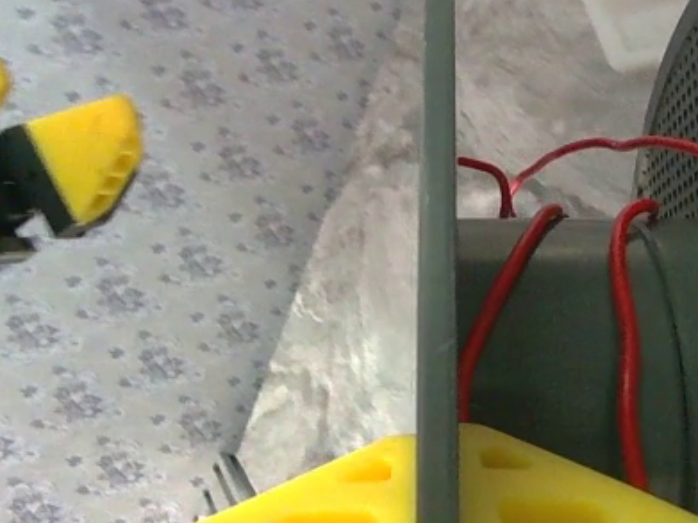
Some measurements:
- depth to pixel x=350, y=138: 0.824 metres
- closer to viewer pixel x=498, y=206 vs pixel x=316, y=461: pixel x=498, y=206
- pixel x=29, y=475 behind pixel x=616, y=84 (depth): 0.367 metres
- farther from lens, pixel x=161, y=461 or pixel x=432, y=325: pixel x=161, y=461
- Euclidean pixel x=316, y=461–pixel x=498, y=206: 0.270 metres
